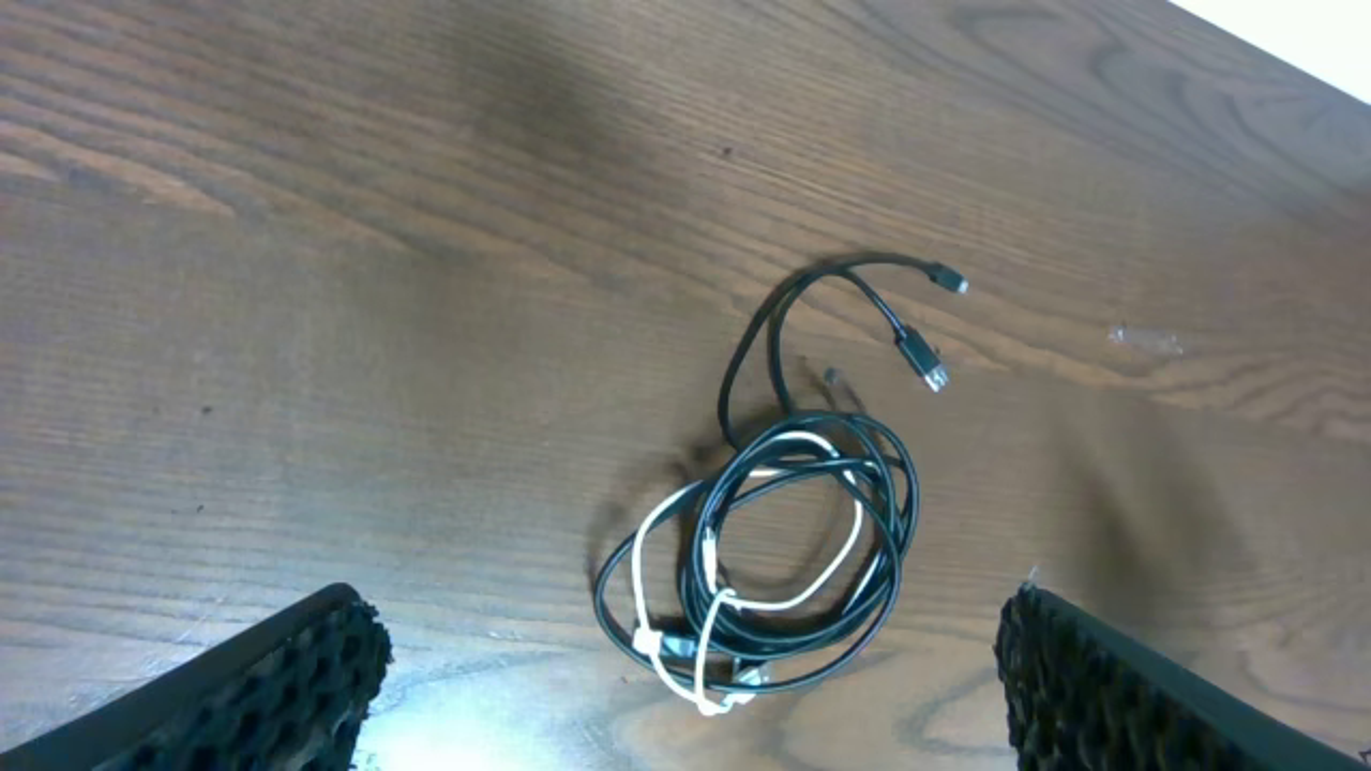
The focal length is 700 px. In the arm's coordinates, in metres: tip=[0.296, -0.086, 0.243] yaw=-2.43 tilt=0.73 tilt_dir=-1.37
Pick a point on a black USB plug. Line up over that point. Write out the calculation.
Black USB plug: pixel (922, 356)
Going straight down, the gripper lands at: (470, 539)
Offset right in the image ≈ 0.260 m
Offset up in the image ≈ 0.109 m
Image right, in the arm's axes = (cos(yaw), sin(yaw)) = (cos(-2.43), sin(-2.43)) = (-0.757, -0.653)
Image up, in the arm's axes = (-sin(yaw), cos(yaw)) = (0.653, -0.757)
Move = offset right * image right + offset up * image up = 0.260 * (-0.757, -0.653) + 0.109 * (0.653, -0.757) = (-0.126, -0.252) m
New position = tip + move = (0.296, -0.086) + (-0.126, -0.252) = (0.170, -0.338) m
Distance to move = sqrt((-0.126)^2 + (-0.252)^2) = 0.282 m
Already lined up (within 0.02 m)? 0.282 >= 0.02, so no
